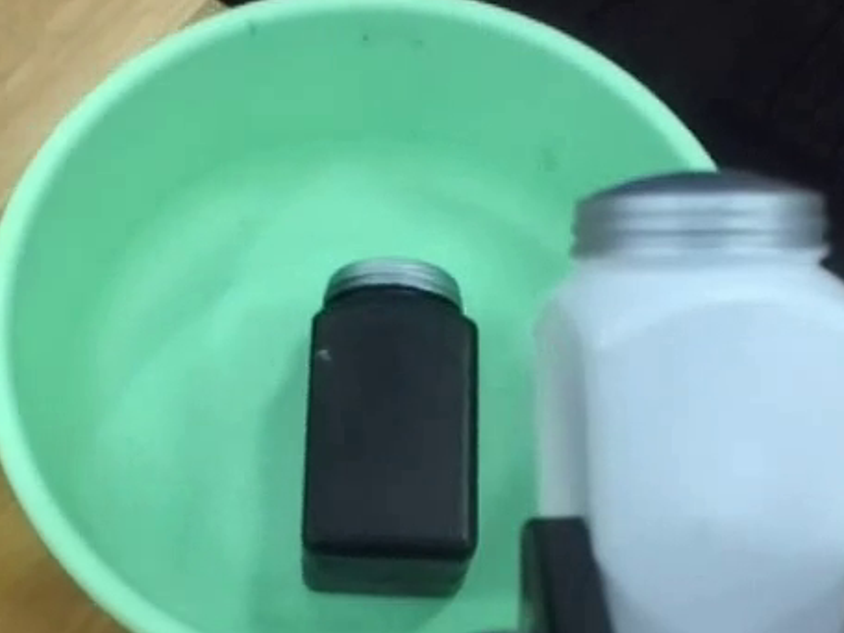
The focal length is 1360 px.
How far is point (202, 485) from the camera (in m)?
0.306
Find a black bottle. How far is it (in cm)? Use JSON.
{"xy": [391, 422], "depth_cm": 27.6}
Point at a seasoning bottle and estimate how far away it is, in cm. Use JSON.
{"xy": [720, 406], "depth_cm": 15.6}
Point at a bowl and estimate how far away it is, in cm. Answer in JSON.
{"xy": [130, 328], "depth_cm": 31.3}
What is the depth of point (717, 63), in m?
1.342
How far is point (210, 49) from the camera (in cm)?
28.9
